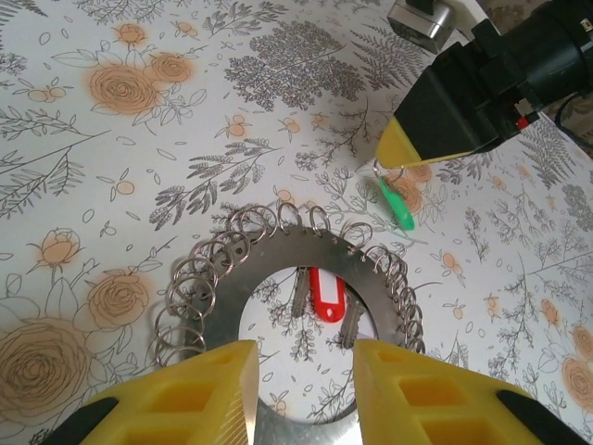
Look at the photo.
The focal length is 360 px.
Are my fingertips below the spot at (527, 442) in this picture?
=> no
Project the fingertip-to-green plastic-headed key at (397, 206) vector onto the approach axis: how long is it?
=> 185 millimeters
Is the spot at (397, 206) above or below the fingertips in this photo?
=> above
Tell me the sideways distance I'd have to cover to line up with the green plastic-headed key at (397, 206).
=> 72 millimeters to the right
